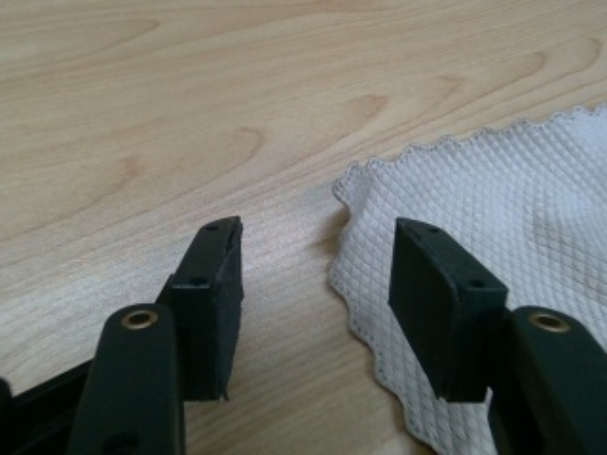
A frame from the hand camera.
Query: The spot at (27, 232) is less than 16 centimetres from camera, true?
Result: yes
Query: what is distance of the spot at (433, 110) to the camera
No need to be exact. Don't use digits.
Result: sixteen centimetres
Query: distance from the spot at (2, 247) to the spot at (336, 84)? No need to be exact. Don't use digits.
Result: twelve centimetres
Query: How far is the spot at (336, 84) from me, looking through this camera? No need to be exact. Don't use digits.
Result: sixteen centimetres
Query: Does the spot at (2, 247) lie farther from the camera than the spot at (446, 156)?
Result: no
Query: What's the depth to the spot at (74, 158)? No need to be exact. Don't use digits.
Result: twelve centimetres
